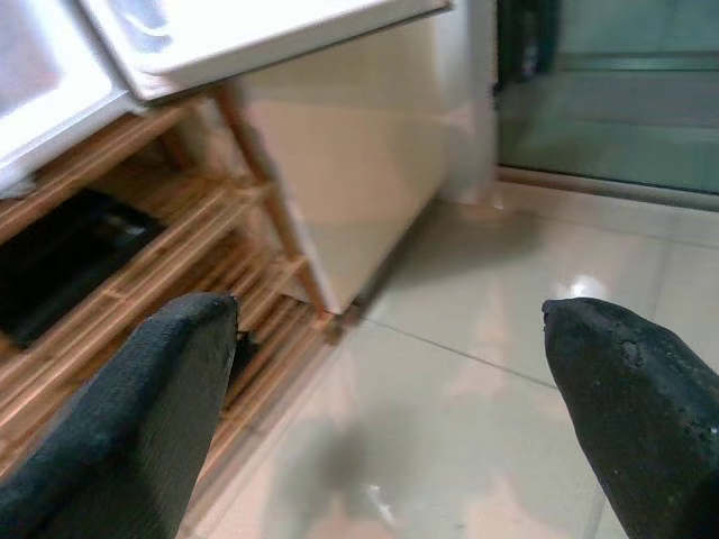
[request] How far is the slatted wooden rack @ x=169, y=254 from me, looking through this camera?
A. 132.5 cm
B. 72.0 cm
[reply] B.
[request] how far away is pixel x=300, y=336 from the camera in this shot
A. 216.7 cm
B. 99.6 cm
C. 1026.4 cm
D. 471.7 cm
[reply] B.
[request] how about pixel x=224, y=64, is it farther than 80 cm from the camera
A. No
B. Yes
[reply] A.
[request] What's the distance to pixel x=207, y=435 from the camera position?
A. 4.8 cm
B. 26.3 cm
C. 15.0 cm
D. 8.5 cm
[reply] D.
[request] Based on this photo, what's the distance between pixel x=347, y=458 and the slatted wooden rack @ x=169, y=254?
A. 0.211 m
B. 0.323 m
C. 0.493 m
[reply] C.
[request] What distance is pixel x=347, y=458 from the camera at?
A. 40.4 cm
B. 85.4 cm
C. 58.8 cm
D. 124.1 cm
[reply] B.
